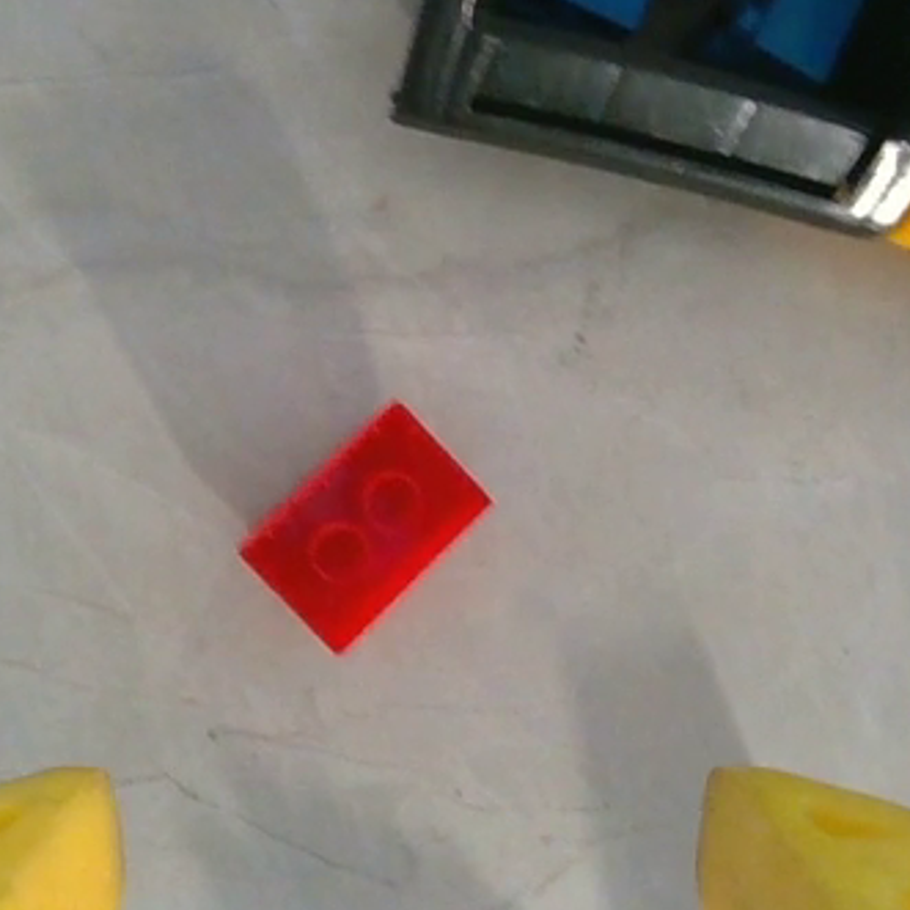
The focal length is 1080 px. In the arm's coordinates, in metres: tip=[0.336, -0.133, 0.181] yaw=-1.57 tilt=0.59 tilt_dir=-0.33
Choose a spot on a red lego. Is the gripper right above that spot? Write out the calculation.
Red lego: at (364, 526)
Spot straight below the gripper: (257, 641)
Gap right in the image ≈ 0.021 m
Gap up in the image ≈ 0.027 m
Image right, in the arm's axes = (cos(yaw), sin(yaw)) = (cos(-1.57), sin(-1.57)) = (0.001, -1.000)
Image up, in the arm's axes = (-sin(yaw), cos(yaw)) = (1.000, 0.001)
Move = gap right * image right + gap up * image up = 0.021 * (0.001, -1.000) + 0.027 * (1.000, 0.001) = (0.027, -0.021) m
Target = tip + move = (0.336, -0.133) + (0.027, -0.021) = (0.363, -0.154) m
Length of the move = sqrt(0.027^2 + (-0.021)^2) = 0.034 m
Lined up (within 0.02 m)? 0.034 >= 0.02, so no
